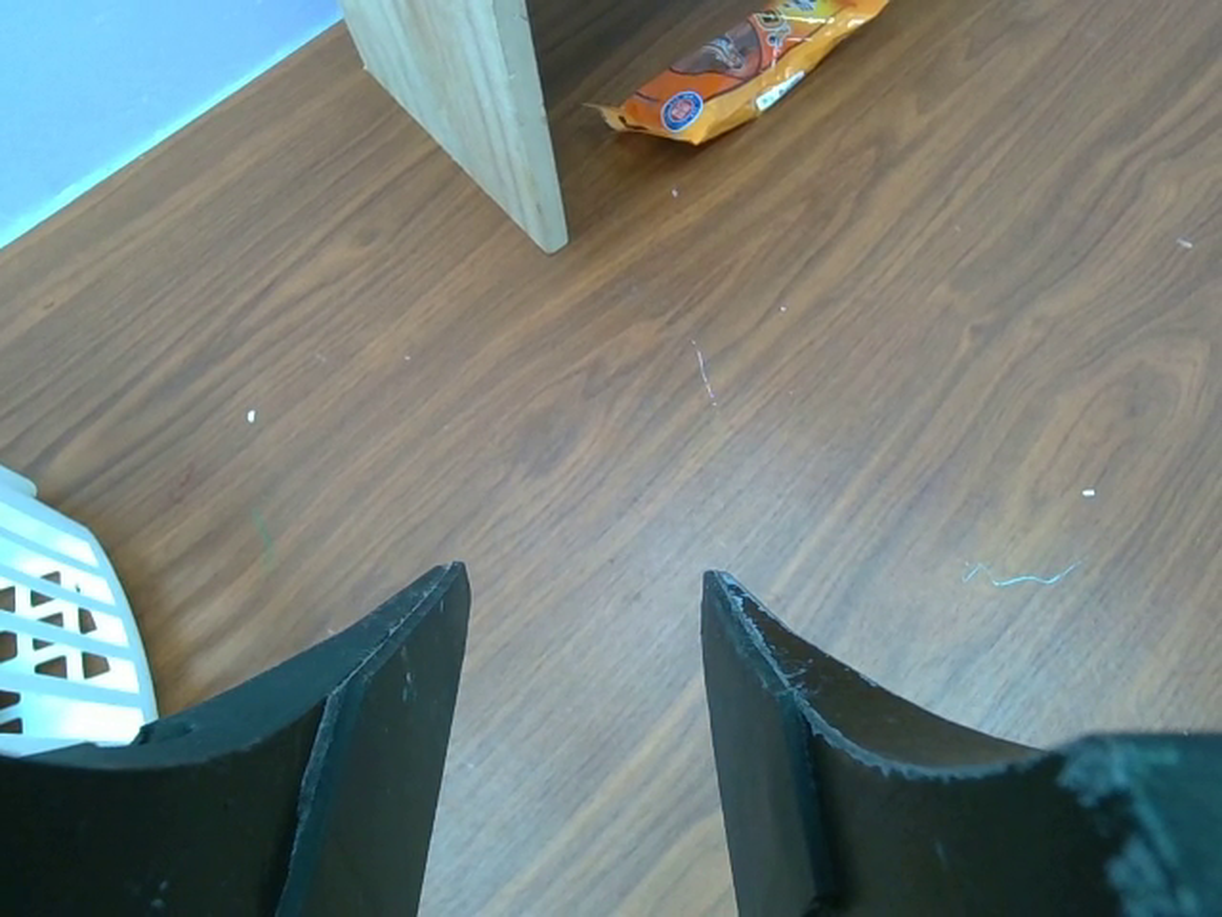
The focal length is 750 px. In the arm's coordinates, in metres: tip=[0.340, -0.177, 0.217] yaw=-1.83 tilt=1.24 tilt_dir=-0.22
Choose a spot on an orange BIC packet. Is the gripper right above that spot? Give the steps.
Orange BIC packet: at (739, 75)
Where the gripper would land: (640, 693)
Offset right in the picture ~ 0.061 m
Offset up in the picture ~ 0.338 m
Picture right, in the arm's axes = (cos(yaw), sin(yaw)) = (cos(-1.83), sin(-1.83)) = (-0.256, -0.967)
Picture up, in the arm's axes = (-sin(yaw), cos(yaw)) = (0.967, -0.256)
Move = offset right * picture right + offset up * picture up = 0.061 * (-0.256, -0.967) + 0.338 * (0.967, -0.256) = (0.311, -0.146) m
Target = tip + move = (0.340, -0.177) + (0.311, -0.146) = (0.651, -0.323) m
Distance to move = sqrt(0.311**2 + (-0.146)**2) = 0.344 m
Lined up (within 0.02 m)? 0.344 >= 0.02, so no
